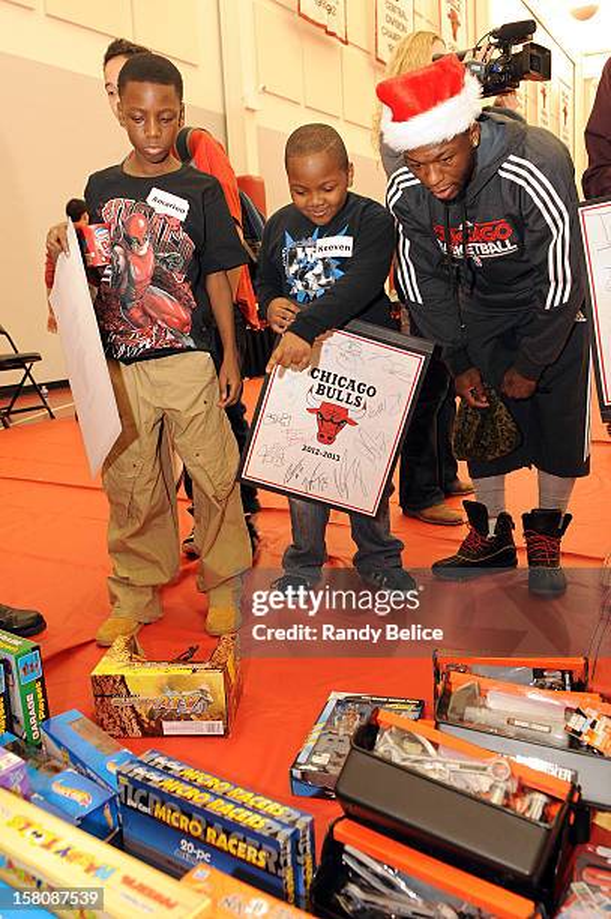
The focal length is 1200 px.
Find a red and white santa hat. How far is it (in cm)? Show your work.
Position in the image: (428, 104)
Endpoints: (382, 129), (476, 78)
Apparent size = sqrt((476 - 382)**2 + (129 - 78)**2) = 107 px
True size ~ 27.2 cm
Distance = focal length * true size / apparent size = 1200 * 27.2 / 107 = 305.0 cm
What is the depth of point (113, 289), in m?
3.288
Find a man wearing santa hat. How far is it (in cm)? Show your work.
Position in the image: (494, 299)
Endpoints: (449, 56), (548, 592)
Apparent size = sqrt((548 - 449)**2 + (592 - 56)**2) = 545 px
True size ~ 150.9 cm
Distance = focal length * true size / apparent size = 1200 * 150.9 / 545 = 332.3 cm
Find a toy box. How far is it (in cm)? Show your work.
Position in the image: (460, 804)
Endpoints: (352, 753), (568, 855)
Apparent size = sqrt((568 - 352)**2 + (855 - 753)**2) = 239 px
True size ~ 44.7 cm
Distance = focal length * true size / apparent size = 1200 * 44.7 / 239 = 224.4 cm
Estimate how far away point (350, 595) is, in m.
3.670
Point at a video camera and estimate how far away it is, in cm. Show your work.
Position in the image: (506, 59)
Endpoints: (436, 56), (548, 48)
Apparent size = sqrt((548 - 436)**2 + (56 - 48)**2) = 112 px
True size ~ 34.0 cm
Distance = focal length * true size / apparent size = 1200 * 34.0 / 112 = 364.3 cm
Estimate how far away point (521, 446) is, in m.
3.630
